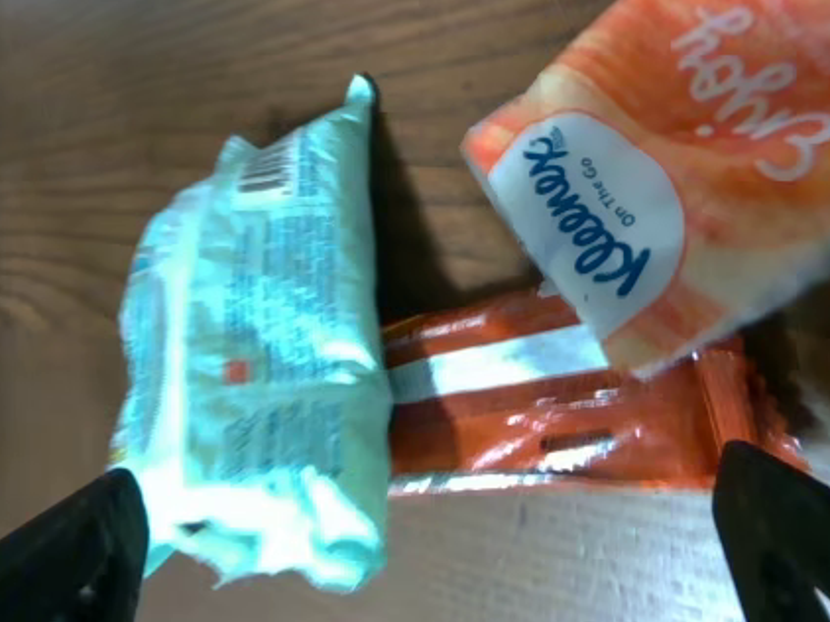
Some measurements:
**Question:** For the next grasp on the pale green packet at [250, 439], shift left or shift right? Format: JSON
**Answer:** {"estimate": "left"}

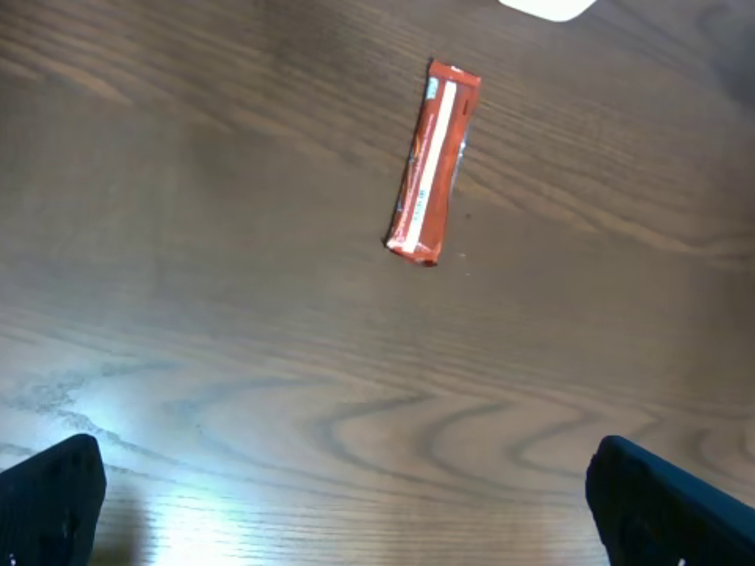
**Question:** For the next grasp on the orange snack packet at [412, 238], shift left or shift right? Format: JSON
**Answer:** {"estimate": "right"}

